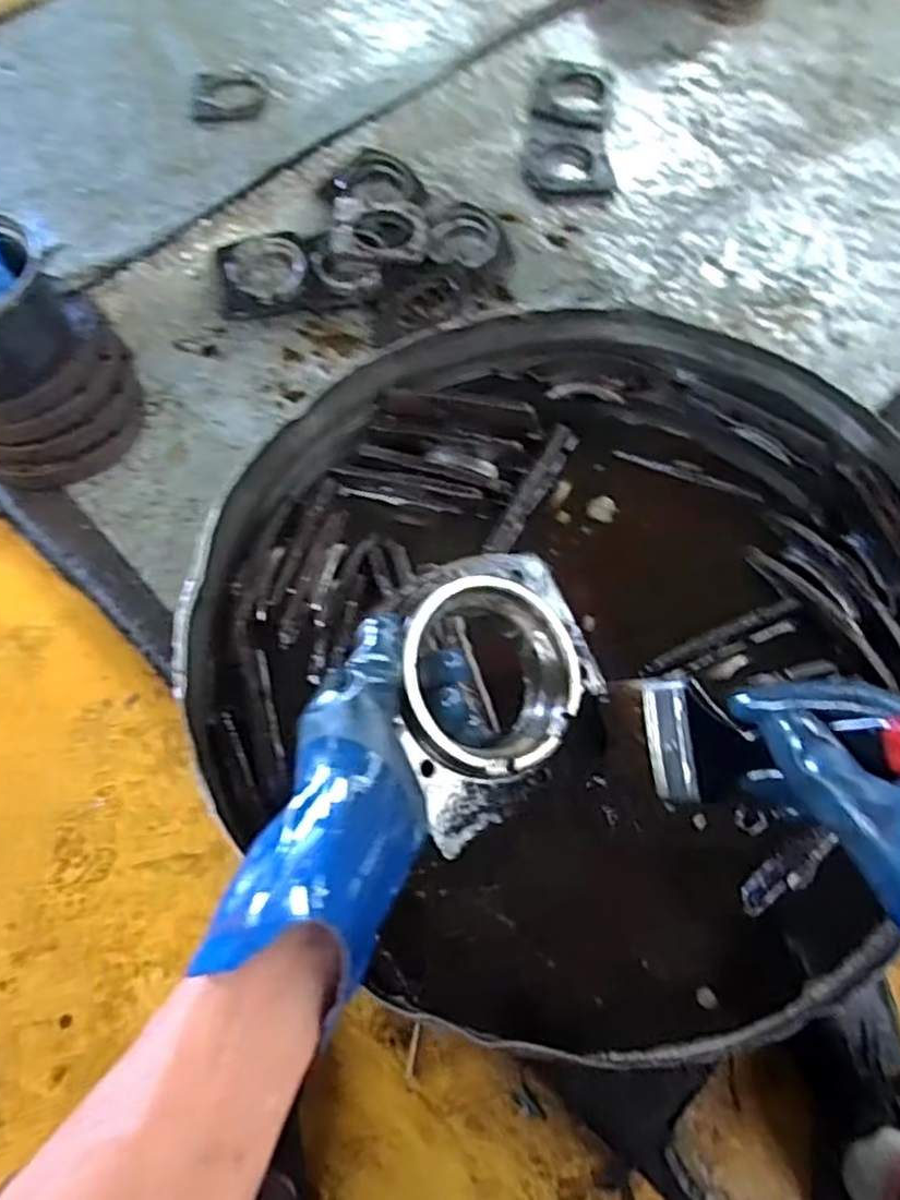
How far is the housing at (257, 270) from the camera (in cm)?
127.0
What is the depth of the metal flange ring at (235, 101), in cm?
155.3
